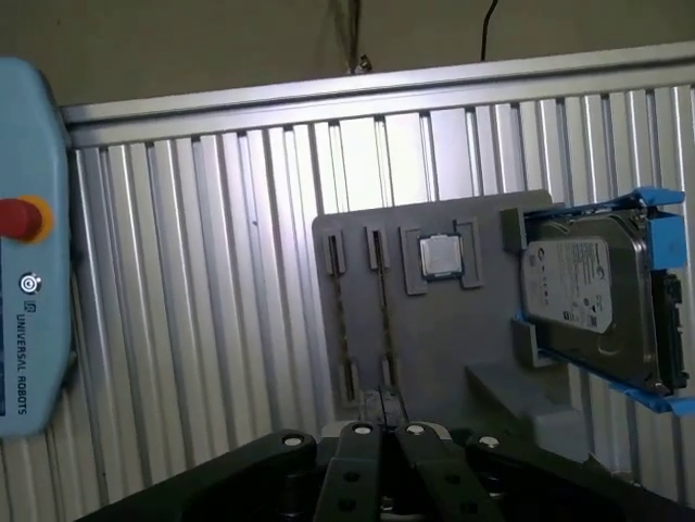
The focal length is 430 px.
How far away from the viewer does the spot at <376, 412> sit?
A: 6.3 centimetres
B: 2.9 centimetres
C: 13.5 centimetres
C
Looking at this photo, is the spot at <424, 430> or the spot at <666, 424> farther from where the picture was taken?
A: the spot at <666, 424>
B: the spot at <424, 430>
A
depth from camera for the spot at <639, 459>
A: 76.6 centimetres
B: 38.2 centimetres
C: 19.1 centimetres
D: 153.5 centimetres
B
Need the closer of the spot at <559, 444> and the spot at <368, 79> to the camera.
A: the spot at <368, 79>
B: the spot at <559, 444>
B
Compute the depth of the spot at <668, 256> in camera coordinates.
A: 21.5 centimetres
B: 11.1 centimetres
A
